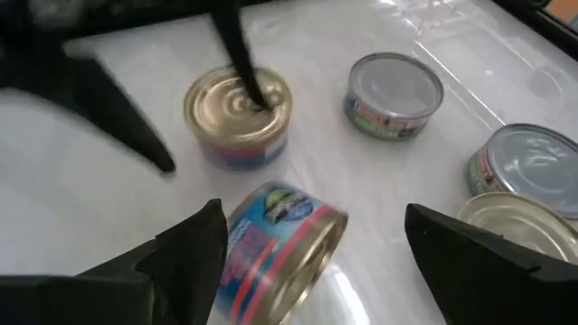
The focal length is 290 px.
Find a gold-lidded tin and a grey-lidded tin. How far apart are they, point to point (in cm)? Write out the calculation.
Gold-lidded tin: pixel (241, 134), depth ≈ 21.6 cm
Grey-lidded tin: pixel (394, 97), depth ≈ 25.2 cm
Gap across the image ≈ 13.0 cm
Depth gap = 25.2 - 21.6 = 3.6 cm
Total distance = sqrt(gap across the image^2 + depth gap^2) = sqrt(13.0^2 + 3.6^2) = 13.5 cm
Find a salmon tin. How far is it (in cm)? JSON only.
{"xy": [502, 212], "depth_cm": 18.4}
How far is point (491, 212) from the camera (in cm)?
18.4
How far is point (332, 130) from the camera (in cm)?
27.3
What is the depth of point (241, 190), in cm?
23.8
